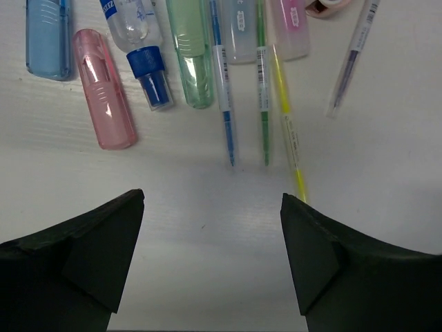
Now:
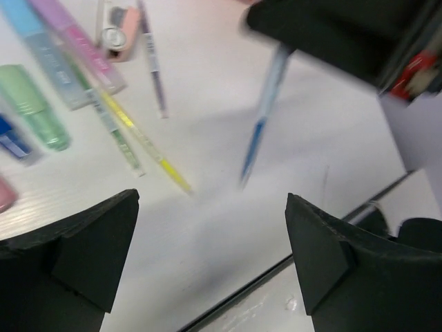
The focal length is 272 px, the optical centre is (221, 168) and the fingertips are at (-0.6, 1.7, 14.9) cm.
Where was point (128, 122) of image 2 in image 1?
[284, 106]
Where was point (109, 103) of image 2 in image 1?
[275, 73]
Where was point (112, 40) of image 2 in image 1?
out of view
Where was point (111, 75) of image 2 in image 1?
[296, 36]
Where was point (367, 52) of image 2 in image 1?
out of view
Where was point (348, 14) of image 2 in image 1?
out of view
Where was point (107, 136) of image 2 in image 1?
[254, 114]
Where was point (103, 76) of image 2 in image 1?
[286, 34]
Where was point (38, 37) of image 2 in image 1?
out of view
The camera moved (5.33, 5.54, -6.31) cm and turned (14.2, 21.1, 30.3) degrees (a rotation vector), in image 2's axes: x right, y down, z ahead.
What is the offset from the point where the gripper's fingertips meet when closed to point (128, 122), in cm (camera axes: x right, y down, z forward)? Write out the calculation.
In image 1: (284, 106)
Lens distortion: small
With the camera's turn undone = (284, 106) rotated by (-14.2, -21.1, -30.3) degrees = (165, 176)
Parallax in y = 176 - 122 = 54 px
Pixels from centre = 176 - 168 = 8 px
Depth = (focal length * move down - pixels from centre * move ahead) / parallax = (272 * 5.54 - 8 * (-6.31)) / 54 = (1506.88 - (-50.48)) / 54 = 1557.36 / 54 = 28.8 cm
Right of the camera = (x - centre x) * depth / focal length = (128 - 221) * 28.8 / 272 = -9.8 cm
Down from the camera = (y - centre y) * depth / focal length = (122 - 168) * 28.8 / 272 = -4.9 cm
Offset = (right, down, depth) - fingertips = (-9.8, -4.9, 28.8) - (-0.6, 1.7, 14.9) = (-9.2, -6.6, 13.9) cm
Would closing now pinch that exact spot? no
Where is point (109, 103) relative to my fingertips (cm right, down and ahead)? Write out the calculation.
In image 1: (275, 73)
Lens distortion: small
With the camera's turn undone = (275, 73) rotated by (-14.2, -21.1, -30.3) degrees = (141, 153)
Parallax in y = 153 - 103 = 50 px
Pixels from centre = 153 - 168 = -15 px
Depth = (focal length * move down - pixels from centre * move ahead) / parallax = (272 * 5.54 - (-15) * (-6.31)) / 50 = (1506.88 - 94.65) / 50 = 1412.23 / 50 = 28.2 cm
Right of the camera = (x - centre x) * depth / focal length = (109 - 221) * 28.2 / 272 = -11.6 cm
Down from the camera = (y - centre y) * depth / focal length = (103 - 168) * 28.2 / 272 = -6.7 cm
Offset = (right, down, depth) - fingertips = (-11.6, -6.7, 28.2) - (-0.6, 1.7, 14.9) = (-11.0, -8.4, 13.3) cm
Would closing now pinch that exact spot? no
